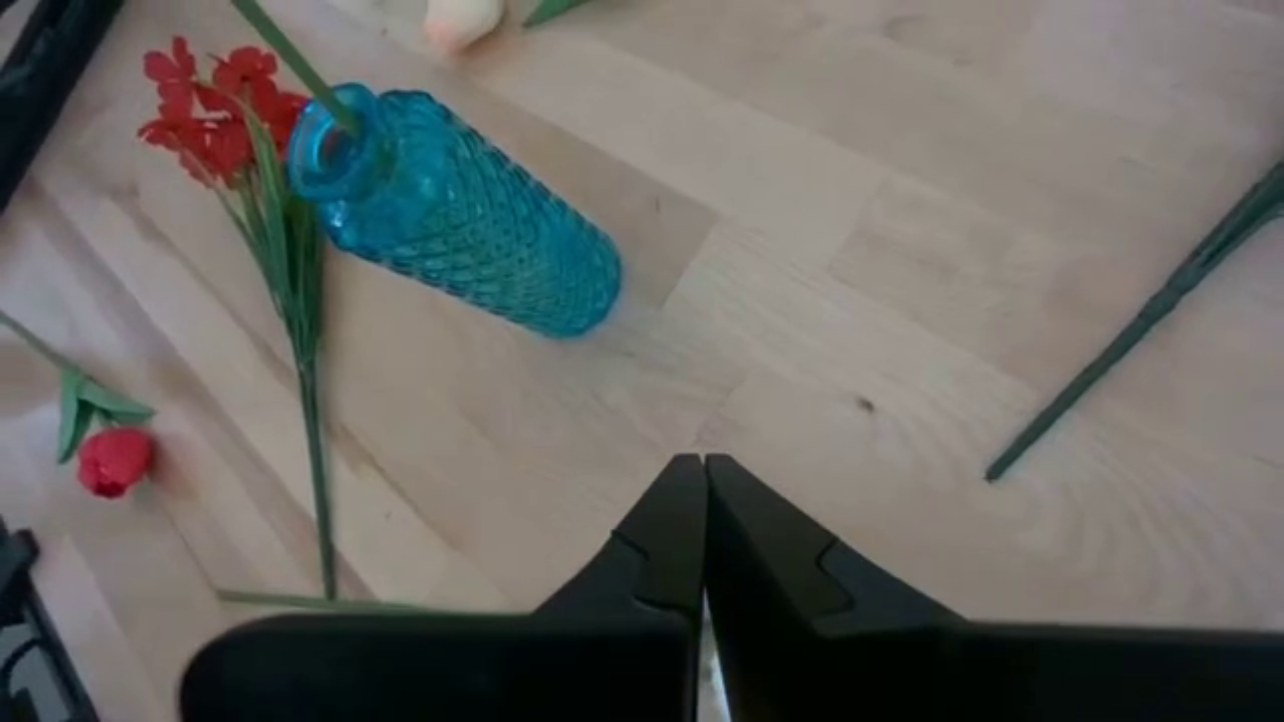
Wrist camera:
If a spotlight sweeping sideways lit the red flower seen at (x=113, y=454) first and then the teal vase, which way was it moving, left or right?
=> Right
Starting at the camera, which would the arm touch after the shorter straight move, the teal vase or the red flower seen at (x=113, y=454)?
=> The teal vase
If the photo were flipped upside down, which of the red flower seen at (x=113, y=454) or the teal vase would end up nearer the bottom edge?
=> The teal vase
A person stands in front of the camera, facing it. Which of their hands, right or left, is nearer to the teal vase?
=> Right
In a nearest-first ordering of the teal vase and the red flower seen at (x=113, y=454) by distance from the camera, would placing the red flower seen at (x=113, y=454) second be correct or wrong?
=> Correct
Where would you grab the red flower seen at (x=113, y=454), its left or right side, to pull it in toward the middle of the image?
=> Right
